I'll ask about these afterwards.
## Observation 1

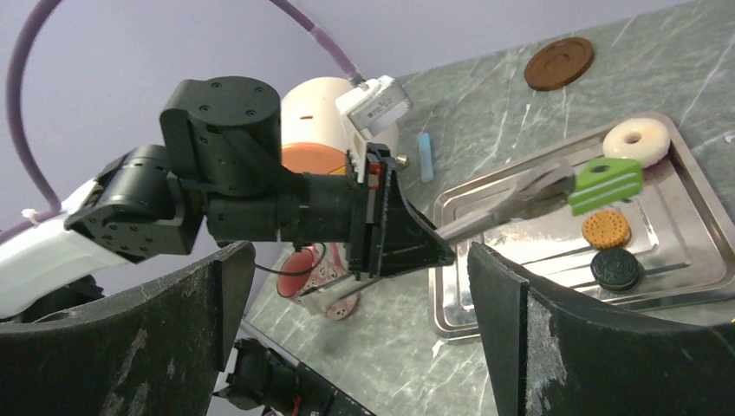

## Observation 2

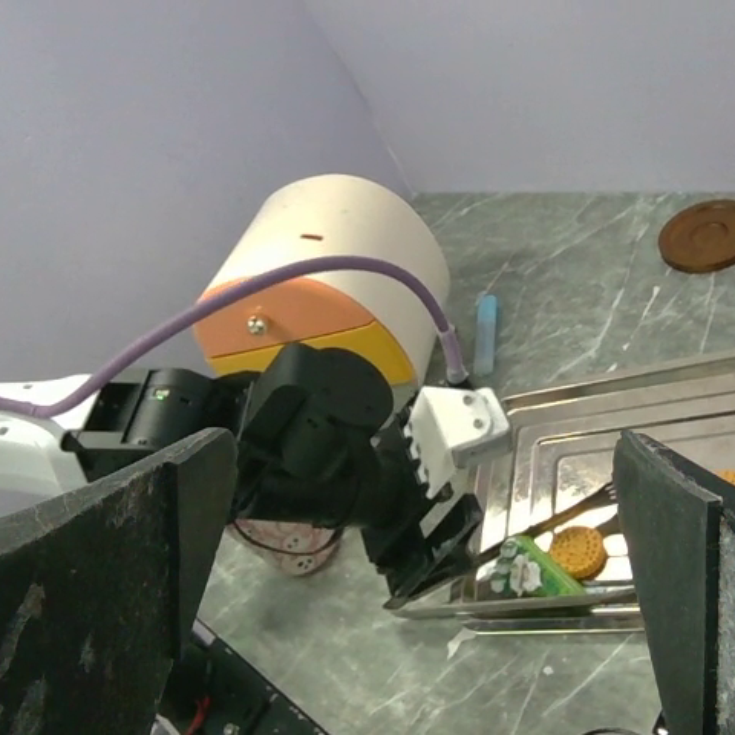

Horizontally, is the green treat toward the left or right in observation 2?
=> right
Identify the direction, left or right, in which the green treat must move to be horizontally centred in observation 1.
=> left
